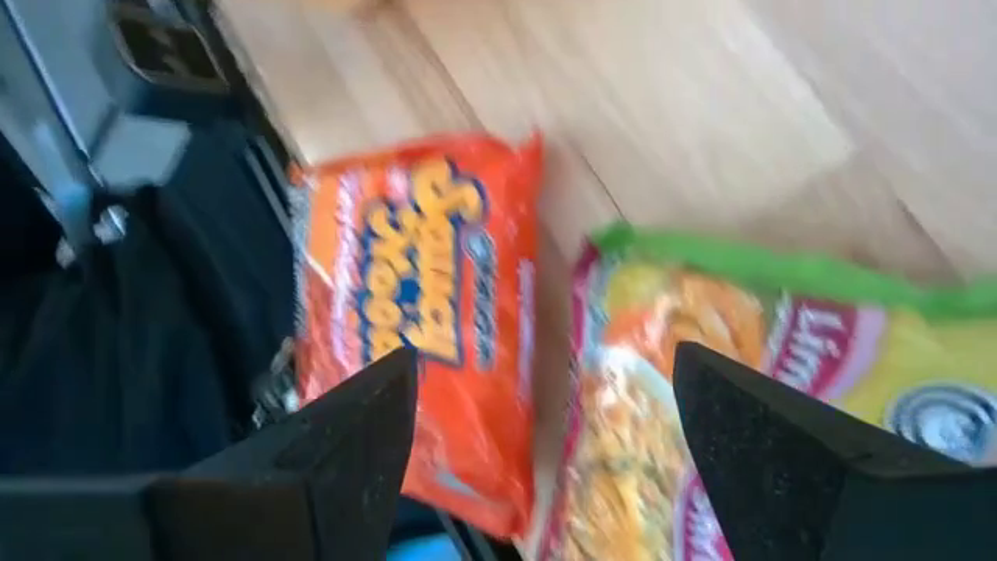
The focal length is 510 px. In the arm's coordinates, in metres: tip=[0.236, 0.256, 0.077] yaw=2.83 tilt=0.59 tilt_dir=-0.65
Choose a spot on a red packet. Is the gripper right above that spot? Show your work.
Red packet: pixel (415, 312)
Going straight down, the gripper lands at: (632, 313)
Gap right in the picture ≈ -0.084 m
Gap up in the picture ≈ -0.010 m
Picture right, in the arm's axes = (cos(yaw), sin(yaw)) = (cos(2.83), sin(2.83)) = (-0.952, 0.307)
Picture up, in the arm's axes = (-sin(yaw), cos(yaw)) = (-0.307, -0.952)
Move = gap right × picture right + gap up × picture up = -0.084 × (-0.952, 0.307) + (-0.010) × (-0.307, -0.952) = (0.083, -0.016) m
New position = tip + move = (0.236, 0.256) + (0.083, -0.016) = (0.319, 0.240) m
Length of the move = √(0.083² + (-0.016)²) = 0.085 m
Lined up (within 0.02 m)? 0.085 ≥ 0.02, so no
